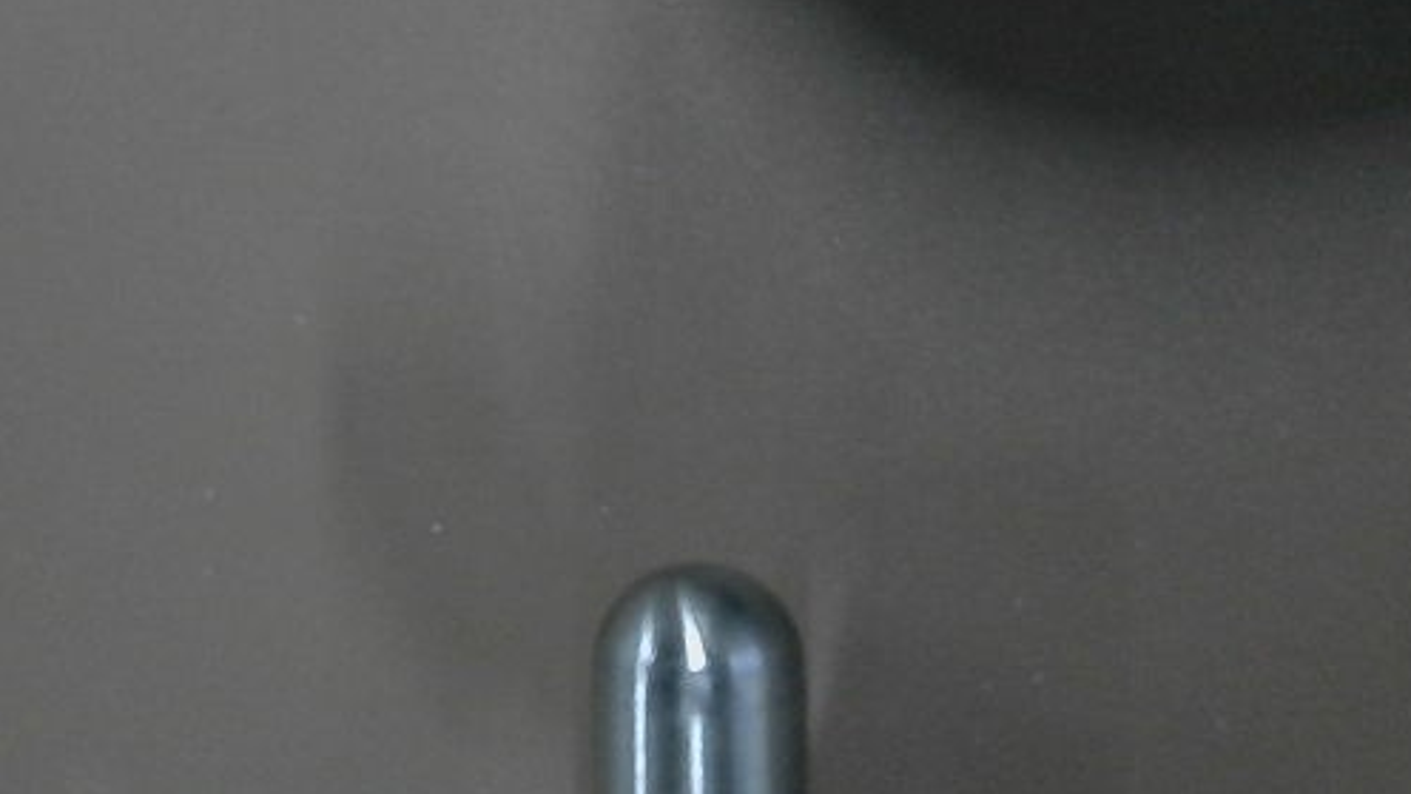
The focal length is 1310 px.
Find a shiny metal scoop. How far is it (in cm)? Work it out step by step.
Position in the image: (698, 664)
Opposite edges: (599, 766), (803, 762)
Apparent size = √((803 − 599)² + (766 − 762)²) = 204 px
True size ≈ 2.3 cm
Depth = focal length × true size / apparent size = 1310 × 2.3 / 204 = 14.8 cm
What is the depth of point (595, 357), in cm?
17.5
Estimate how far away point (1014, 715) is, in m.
0.160
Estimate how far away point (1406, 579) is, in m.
0.148
